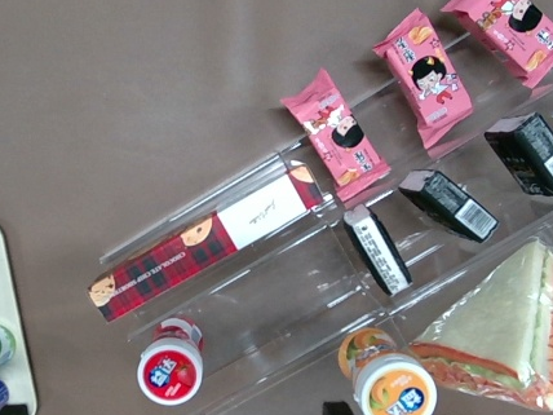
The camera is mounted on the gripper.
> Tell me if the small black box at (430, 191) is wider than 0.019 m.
Yep.
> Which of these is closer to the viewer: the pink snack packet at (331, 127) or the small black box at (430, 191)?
Out of the pink snack packet at (331, 127) and the small black box at (430, 191), closest to the camera is the small black box.
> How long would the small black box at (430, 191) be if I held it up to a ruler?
The longest visible dimension of the small black box at (430, 191) is 0.086 m.
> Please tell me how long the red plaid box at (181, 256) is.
The real-world length of the red plaid box at (181, 256) comes to approximately 0.235 m.
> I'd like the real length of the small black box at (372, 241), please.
The length of the small black box at (372, 241) is about 0.082 m.
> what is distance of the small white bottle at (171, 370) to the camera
The small white bottle at (171, 370) is at a depth of 0.416 m.
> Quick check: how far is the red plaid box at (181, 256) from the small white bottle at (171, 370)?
The 3D distance between the red plaid box at (181, 256) and the small white bottle at (171, 370) comes to 0.105 m.
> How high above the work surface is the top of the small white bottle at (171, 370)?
The top of the small white bottle at (171, 370) is 0.175 m above the work surface.
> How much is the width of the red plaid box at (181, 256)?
To grasp the red plaid box at (181, 256), the gripper must open about 0.041 m.
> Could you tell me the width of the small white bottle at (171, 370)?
The small white bottle at (171, 370) is approximately 0.052 m in width.
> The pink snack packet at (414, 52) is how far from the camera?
Along the camera's viewing axis, the pink snack packet at (414, 52) is 0.482 m out.
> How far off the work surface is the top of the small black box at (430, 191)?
Measured up from the work surface, the highest point of the small black box at (430, 191) is at 0.145 m.
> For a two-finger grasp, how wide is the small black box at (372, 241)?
The small black box at (372, 241) is roughly 0.030 m across.
